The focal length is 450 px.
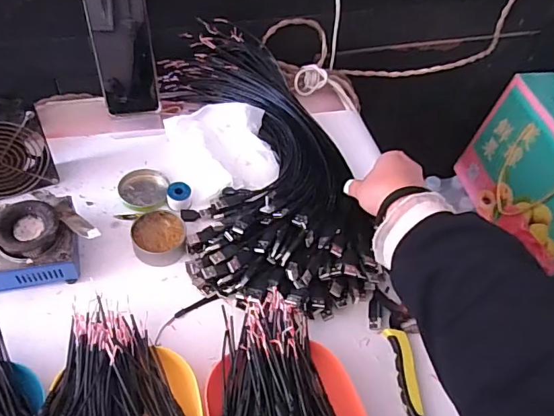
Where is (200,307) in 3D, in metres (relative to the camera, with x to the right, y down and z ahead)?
(-0.084, 0.109, 0.473)

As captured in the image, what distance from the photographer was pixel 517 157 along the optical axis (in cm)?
90.2

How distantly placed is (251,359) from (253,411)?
45 millimetres

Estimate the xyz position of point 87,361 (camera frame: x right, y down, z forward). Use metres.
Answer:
(-0.171, 0.138, 0.374)

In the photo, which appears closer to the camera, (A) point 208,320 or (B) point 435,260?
(B) point 435,260

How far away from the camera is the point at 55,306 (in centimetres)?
45.0

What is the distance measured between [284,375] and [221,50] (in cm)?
47.2

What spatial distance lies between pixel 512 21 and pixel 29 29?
733 mm

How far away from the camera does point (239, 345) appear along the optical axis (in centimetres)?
41.6

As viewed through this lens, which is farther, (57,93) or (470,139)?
(470,139)

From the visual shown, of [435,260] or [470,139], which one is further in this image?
[470,139]

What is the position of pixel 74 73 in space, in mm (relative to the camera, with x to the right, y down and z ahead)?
(-311, -204, 675)

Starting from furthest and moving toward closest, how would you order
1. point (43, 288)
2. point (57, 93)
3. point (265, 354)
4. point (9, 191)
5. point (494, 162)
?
point (494, 162) > point (57, 93) > point (9, 191) > point (43, 288) > point (265, 354)

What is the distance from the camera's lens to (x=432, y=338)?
37.2cm

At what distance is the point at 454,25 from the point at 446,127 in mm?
221

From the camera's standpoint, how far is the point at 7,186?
0.518 metres

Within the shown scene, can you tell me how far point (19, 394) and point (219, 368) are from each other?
0.607 ft

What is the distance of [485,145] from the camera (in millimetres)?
984

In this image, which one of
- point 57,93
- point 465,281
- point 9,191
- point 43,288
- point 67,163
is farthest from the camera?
point 57,93

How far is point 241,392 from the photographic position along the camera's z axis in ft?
1.279

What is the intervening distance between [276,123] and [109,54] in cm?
24.0

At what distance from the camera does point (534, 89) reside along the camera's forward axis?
888mm

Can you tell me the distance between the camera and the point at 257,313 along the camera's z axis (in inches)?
16.98
